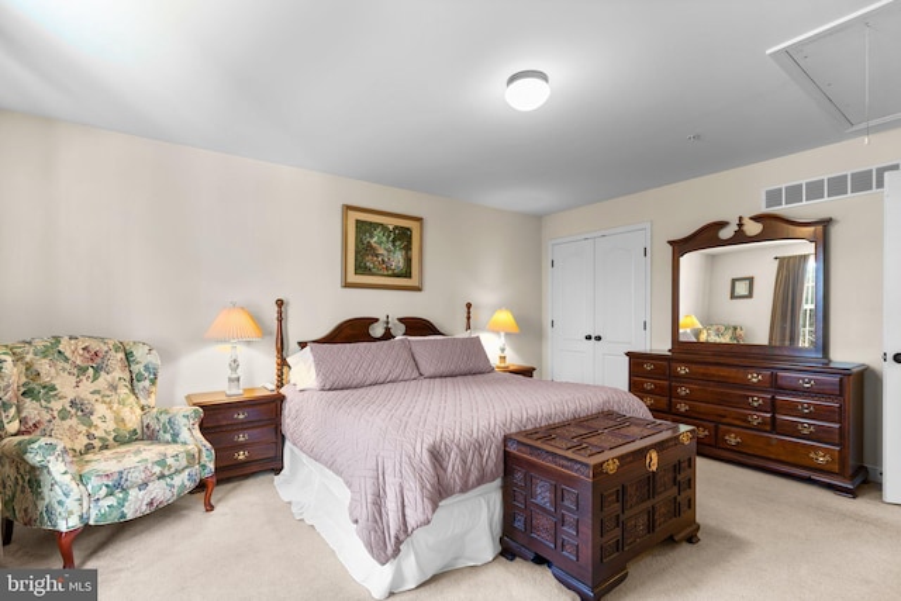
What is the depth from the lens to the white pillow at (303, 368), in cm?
328.5
